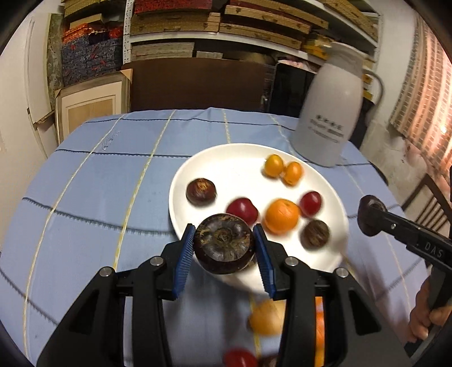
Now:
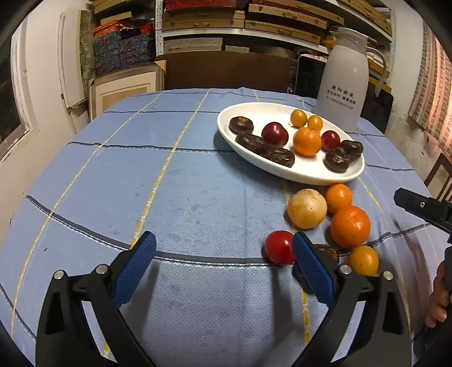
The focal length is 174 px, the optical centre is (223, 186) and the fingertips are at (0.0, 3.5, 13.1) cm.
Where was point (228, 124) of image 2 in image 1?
[185, 193]
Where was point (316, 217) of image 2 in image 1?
[277, 331]
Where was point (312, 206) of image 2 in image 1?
[273, 324]
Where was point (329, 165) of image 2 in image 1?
[306, 244]
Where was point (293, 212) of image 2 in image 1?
[255, 327]
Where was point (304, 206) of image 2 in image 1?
[265, 325]
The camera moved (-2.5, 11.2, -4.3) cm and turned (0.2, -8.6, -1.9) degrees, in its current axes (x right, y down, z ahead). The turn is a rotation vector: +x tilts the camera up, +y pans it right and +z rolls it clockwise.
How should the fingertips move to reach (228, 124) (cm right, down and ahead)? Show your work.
Match in image 1: (185, 193)
Lens distortion: small
With the camera's turn undone = (185, 193) rotated by (-0.2, 8.6, 1.9) degrees = (211, 193)
Parallax in y = 193 − 124 = 69 px
Pixels from centre = 193 − 186 = 7 px
Depth = (focal length × move down − pixels from centre × move ahead) ÷ parallax = (174 × 11.2 − 7 × (-4.3)) ÷ 69 = (1948.8 − (-30.1)) ÷ 69 = 1978.9 ÷ 69 = 28.7 cm
Right of the camera ≈ 0.8 cm
Down from the camera ≈ -10.5 cm
From the fingertips = (right, down, depth) − fingertips = (0.8, -10.5, 28.7) − (0.0, 3.5, 13.1) = (0.8, -14.0, 15.6) cm
Between the fingers? no
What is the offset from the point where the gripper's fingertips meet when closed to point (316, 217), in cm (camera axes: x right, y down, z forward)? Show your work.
Match in image 1: (277, 331)
Lens distortion: too large to triangulate
Depth ≈ 14.8 cm
Right of the camera ≈ 8.9 cm
Down from the camera ≈ 3.0 cm
From the fingertips = (right, down, depth) − fingertips = (8.9, 3.0, 14.8) − (0.0, 3.5, 13.1) = (8.9, -0.5, 1.7) cm
Between the fingers? no
